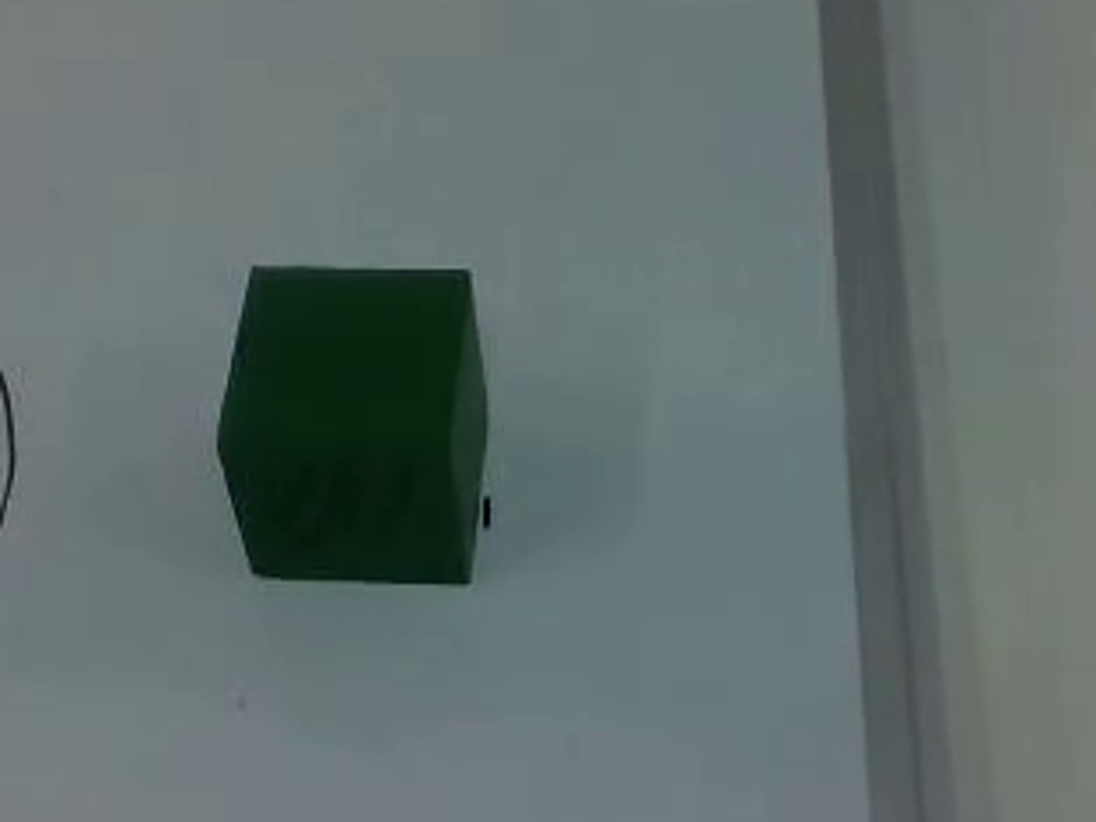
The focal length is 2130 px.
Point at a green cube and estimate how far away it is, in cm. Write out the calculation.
Pixel: (355, 428)
Edge pixels: (349, 578), (355, 270)
Size in pixels = sqrt((355 - 349)**2 + (578 - 270)**2) = 308 px
True size ~ 6.7 cm
Depth = focal length * true size / size in pixels = 2130 * 6.7 / 308 = 46.3 cm
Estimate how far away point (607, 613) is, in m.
0.458
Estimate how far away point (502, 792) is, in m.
0.432
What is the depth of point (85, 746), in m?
0.446
